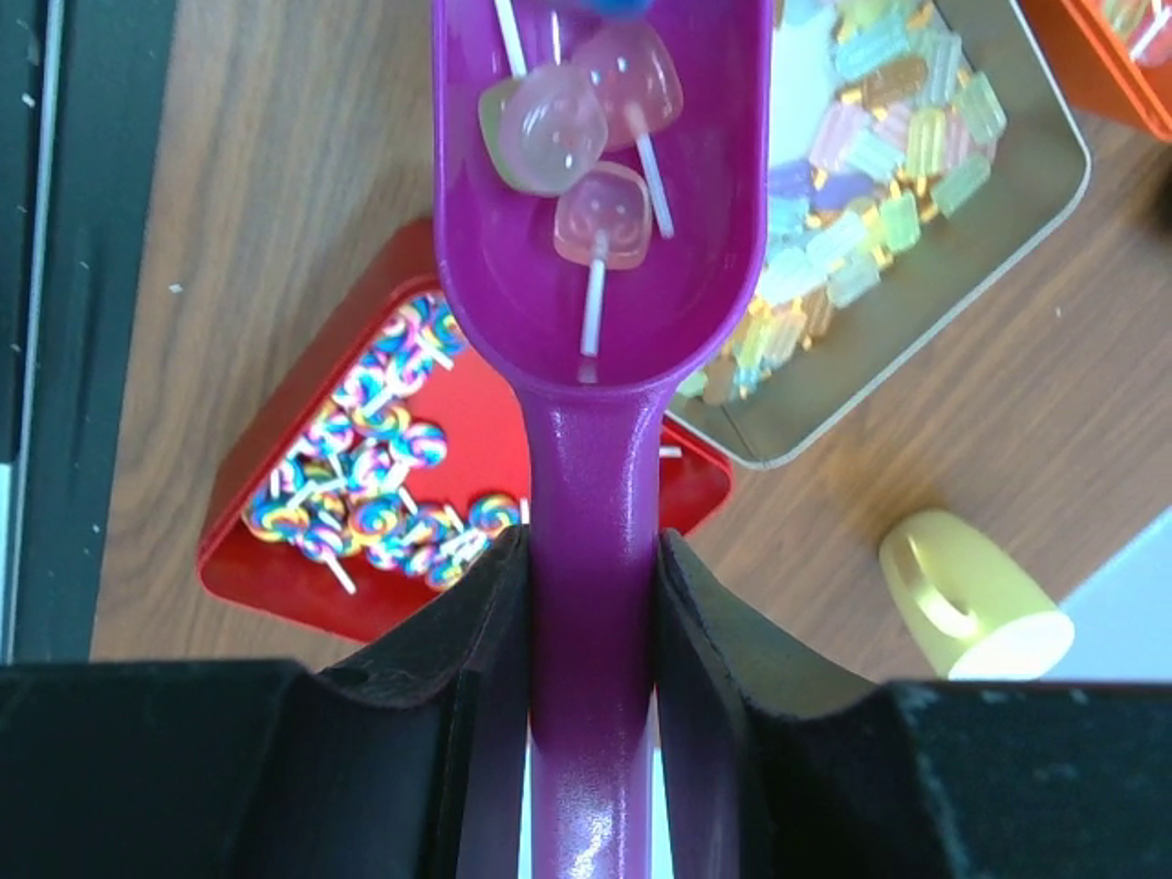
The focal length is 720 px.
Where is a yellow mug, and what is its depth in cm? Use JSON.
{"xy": [978, 614], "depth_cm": 41.4}
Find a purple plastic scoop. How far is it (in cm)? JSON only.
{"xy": [515, 293], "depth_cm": 13.0}
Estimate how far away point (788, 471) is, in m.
0.43
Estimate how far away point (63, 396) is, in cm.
29.9
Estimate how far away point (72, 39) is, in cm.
22.7
